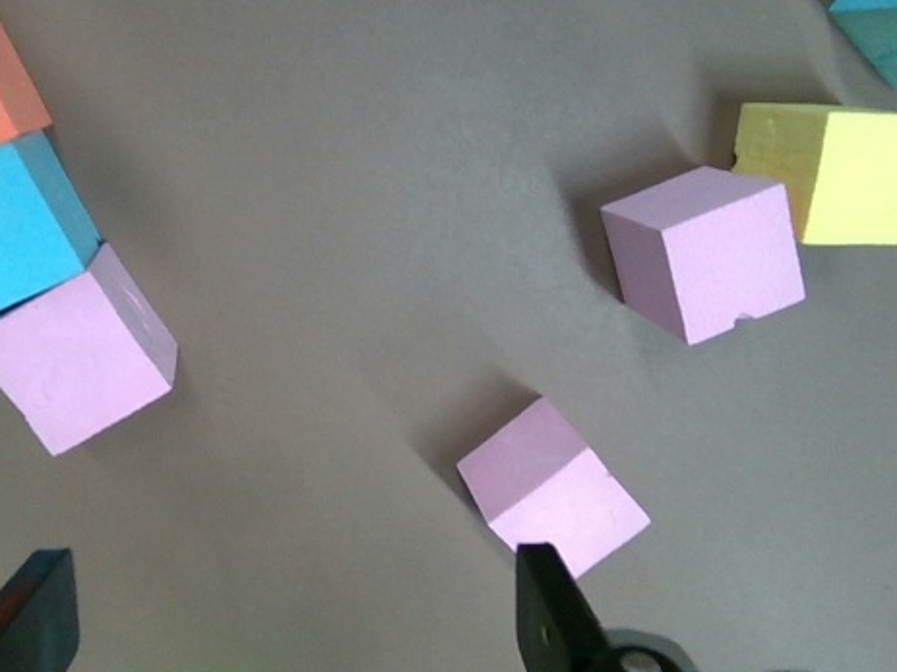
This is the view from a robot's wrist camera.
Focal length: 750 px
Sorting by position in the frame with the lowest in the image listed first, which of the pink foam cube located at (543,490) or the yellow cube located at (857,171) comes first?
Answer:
the pink foam cube
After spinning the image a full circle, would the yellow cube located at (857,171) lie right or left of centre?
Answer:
right
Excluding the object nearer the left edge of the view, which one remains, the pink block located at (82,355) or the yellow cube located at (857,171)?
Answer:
the yellow cube
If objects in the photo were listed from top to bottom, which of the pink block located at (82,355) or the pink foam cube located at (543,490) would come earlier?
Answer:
the pink block
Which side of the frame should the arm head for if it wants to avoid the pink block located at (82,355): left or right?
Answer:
right
